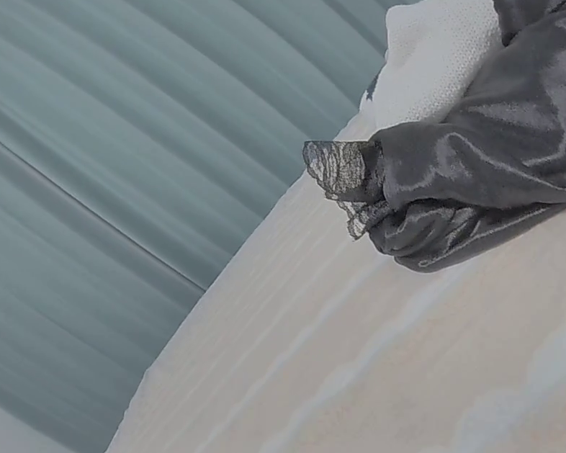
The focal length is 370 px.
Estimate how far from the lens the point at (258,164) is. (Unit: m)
Somewhere near 1.463 m.
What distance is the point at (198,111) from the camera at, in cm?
Somewhere near 142.8 cm.
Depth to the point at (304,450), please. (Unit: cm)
I'd say 15.3 cm.
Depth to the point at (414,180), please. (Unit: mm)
The point at (414,180) sits about 168 mm away.
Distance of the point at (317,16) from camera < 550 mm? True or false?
false
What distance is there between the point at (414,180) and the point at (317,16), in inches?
Roughly 54.2 in.
